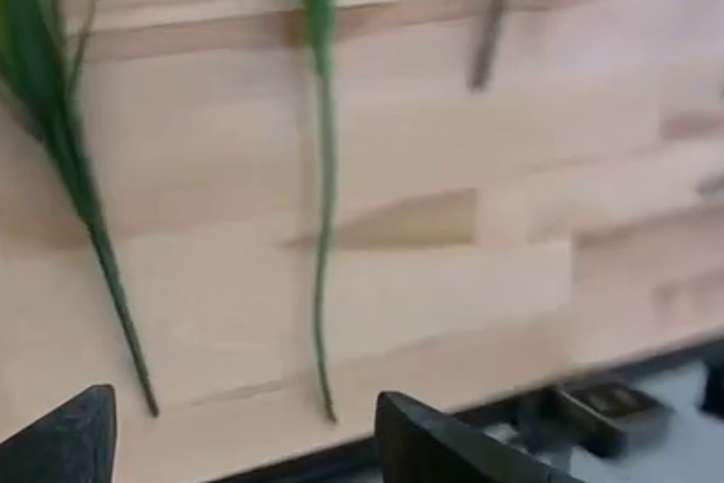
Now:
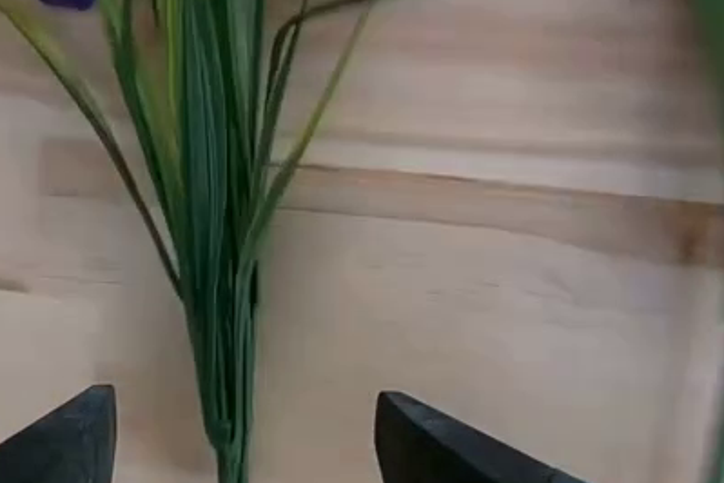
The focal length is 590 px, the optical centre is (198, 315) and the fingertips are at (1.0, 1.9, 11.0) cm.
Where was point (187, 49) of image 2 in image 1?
out of view
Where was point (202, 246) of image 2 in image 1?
[39, 87]
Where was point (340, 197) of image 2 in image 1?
[118, 48]
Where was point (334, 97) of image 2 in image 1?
out of view
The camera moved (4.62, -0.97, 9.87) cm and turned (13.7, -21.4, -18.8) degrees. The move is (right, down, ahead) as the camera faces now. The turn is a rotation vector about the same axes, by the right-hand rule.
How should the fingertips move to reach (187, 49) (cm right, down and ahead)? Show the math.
In image 1: out of view, so can't triangulate
Depth by eye ≈ 14.4 cm
Right of the camera = (x - centre x) · depth / focal length = (187 - 198) · 14.4 / 590 = -0.3 cm
Down from the camera = (y - centre y) · depth / focal length = (49 - 315) · 14.4 / 590 = -6.5 cm
From the fingertips = (right, down, depth) - fingertips = (-0.3, -6.5, 14.4) - (1.0, 1.9, 11.0) = (-1.3, -8.4, 3.4) cm
Between the fingers? no
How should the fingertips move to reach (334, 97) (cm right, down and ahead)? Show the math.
In image 1: out of view, so can't triangulate
Depth by eye ≈ 15.0 cm
Right of the camera = (x - centre x) · depth / focal length = (334 - 198) · 15.0 / 590 = 3.5 cm
Down from the camera = (y - centre y) · depth / focal length = (97 - 315) · 15.0 / 590 = -5.5 cm
From the fingertips = (right, down, depth) - fingertips = (3.5, -5.5, 15.0) - (1.0, 1.9, 11.0) = (2.5, -7.4, 4.0) cm
Between the fingers? no
